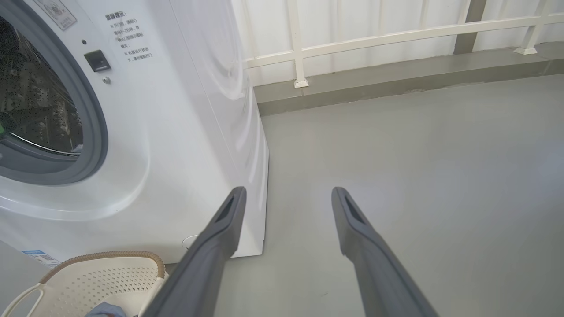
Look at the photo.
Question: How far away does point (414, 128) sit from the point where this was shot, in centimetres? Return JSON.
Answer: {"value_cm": 76.5}

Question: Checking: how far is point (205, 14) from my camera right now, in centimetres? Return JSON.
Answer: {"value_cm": 32.3}

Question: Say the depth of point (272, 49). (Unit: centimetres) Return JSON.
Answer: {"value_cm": 95.4}

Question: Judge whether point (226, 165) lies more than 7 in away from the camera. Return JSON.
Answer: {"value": true}

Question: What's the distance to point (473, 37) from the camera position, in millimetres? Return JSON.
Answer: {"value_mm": 1032}

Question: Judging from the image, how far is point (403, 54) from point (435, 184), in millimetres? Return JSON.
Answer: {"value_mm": 818}

